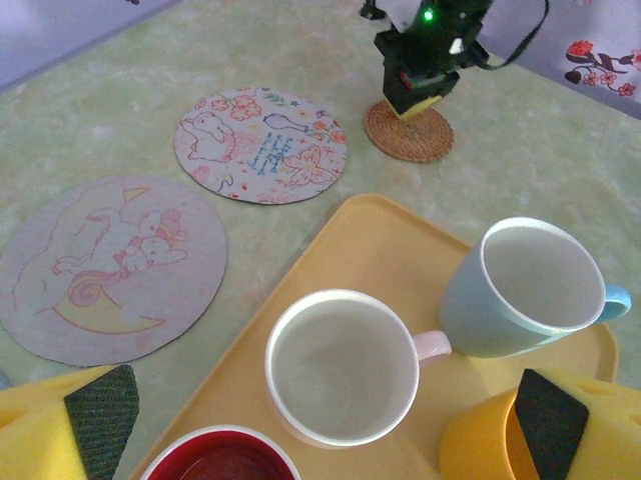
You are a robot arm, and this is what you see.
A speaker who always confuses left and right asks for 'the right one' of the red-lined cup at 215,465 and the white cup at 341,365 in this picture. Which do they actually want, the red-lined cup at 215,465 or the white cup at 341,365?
the red-lined cup

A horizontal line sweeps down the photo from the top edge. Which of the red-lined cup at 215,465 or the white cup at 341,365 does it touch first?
the white cup

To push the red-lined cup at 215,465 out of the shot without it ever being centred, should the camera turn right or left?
right

